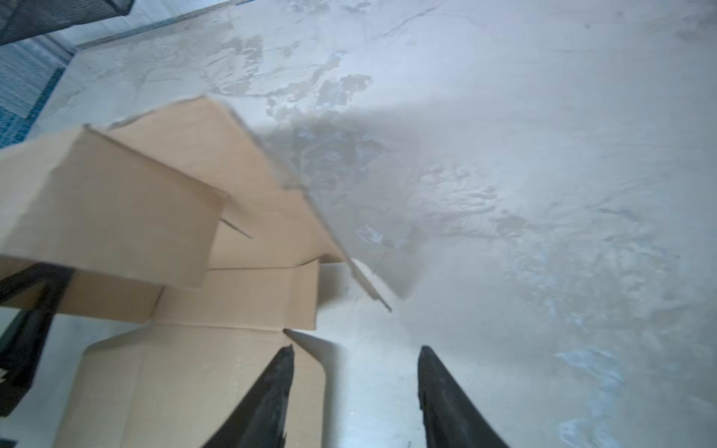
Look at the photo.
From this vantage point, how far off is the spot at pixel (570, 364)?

153 mm

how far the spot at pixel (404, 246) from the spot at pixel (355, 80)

183 mm

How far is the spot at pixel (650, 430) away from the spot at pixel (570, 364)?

41 mm

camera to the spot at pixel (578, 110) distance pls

202 mm

